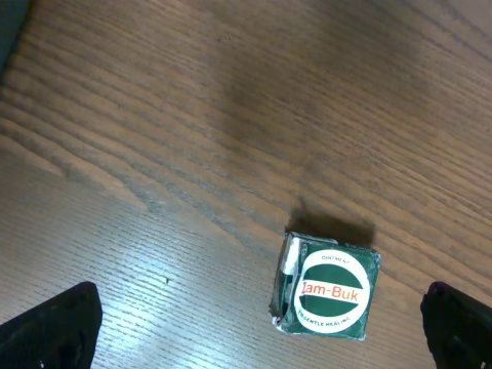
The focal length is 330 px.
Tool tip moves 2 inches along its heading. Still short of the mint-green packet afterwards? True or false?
true
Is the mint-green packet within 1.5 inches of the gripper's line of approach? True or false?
false
